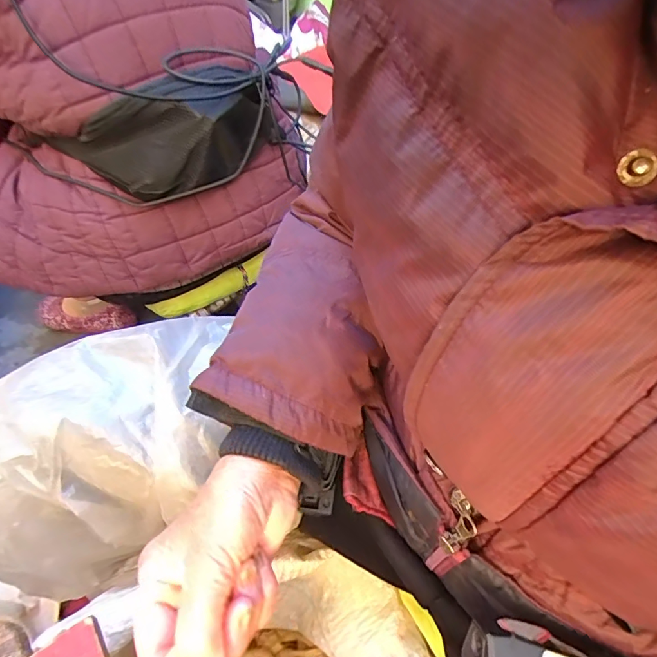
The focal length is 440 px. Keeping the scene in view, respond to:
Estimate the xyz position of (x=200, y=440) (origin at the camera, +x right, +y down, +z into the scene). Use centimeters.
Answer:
(-9.2, 8.1, 31.5)

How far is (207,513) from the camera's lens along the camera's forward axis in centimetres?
22.6

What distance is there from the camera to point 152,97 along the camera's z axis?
1.625 feet

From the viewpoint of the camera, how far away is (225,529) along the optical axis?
0.708ft

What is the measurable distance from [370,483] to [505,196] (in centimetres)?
22.6

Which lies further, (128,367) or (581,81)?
(128,367)

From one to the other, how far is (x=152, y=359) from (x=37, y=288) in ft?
1.403

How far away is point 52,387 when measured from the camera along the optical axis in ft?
1.050

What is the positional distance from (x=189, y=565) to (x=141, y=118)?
0.502 metres

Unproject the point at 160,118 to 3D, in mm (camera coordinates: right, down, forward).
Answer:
(-199, -248, 516)

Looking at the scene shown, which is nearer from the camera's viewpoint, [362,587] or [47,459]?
[47,459]

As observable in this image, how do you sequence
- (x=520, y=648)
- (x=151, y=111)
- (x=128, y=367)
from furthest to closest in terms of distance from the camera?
(x=151, y=111) > (x=128, y=367) > (x=520, y=648)

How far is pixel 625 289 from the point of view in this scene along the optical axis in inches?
4.08

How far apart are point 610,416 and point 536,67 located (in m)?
0.086

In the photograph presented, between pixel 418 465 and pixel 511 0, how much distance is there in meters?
0.230

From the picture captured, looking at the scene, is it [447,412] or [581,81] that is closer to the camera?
[581,81]

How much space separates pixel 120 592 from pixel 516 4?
42.3 cm

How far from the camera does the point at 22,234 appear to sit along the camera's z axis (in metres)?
0.597

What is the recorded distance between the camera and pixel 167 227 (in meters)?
0.606

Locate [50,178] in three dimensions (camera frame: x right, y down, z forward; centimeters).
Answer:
(-36.1, -19.4, 56.6)

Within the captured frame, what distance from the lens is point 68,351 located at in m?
0.340

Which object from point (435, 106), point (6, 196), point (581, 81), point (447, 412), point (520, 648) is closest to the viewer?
point (581, 81)

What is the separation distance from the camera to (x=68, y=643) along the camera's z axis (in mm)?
238
